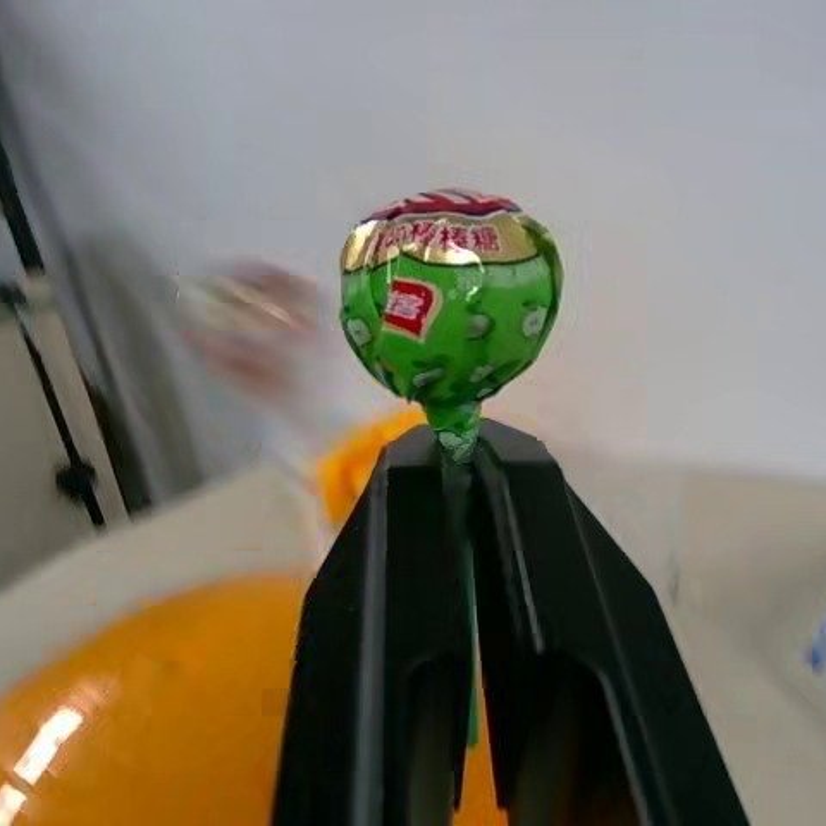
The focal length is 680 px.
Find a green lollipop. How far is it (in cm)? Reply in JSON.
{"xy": [449, 314], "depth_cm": 7.8}
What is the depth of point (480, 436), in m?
0.086
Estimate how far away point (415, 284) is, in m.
0.079
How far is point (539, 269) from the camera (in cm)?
8.3
